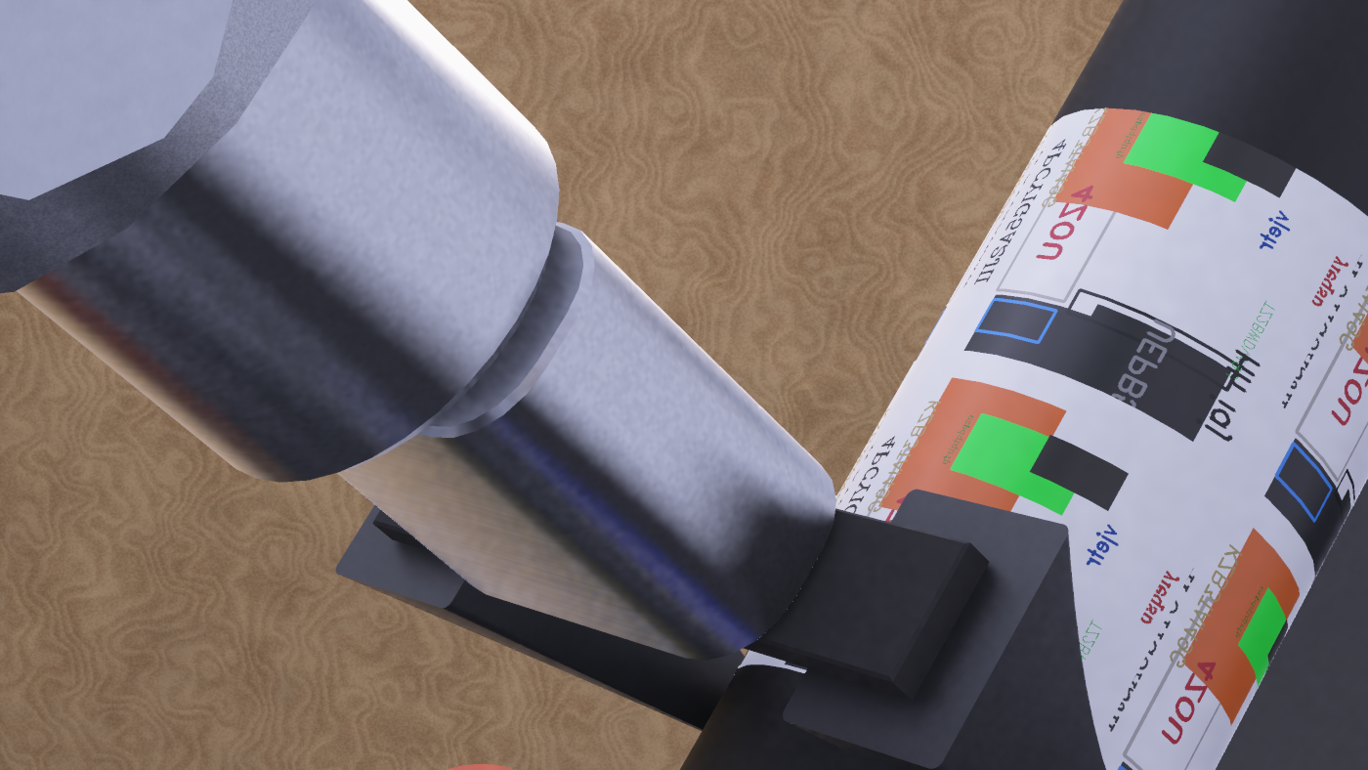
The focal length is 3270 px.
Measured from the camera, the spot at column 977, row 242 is 1.19 m away.
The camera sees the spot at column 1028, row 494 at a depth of 0.51 m.
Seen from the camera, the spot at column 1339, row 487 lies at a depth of 0.53 m.
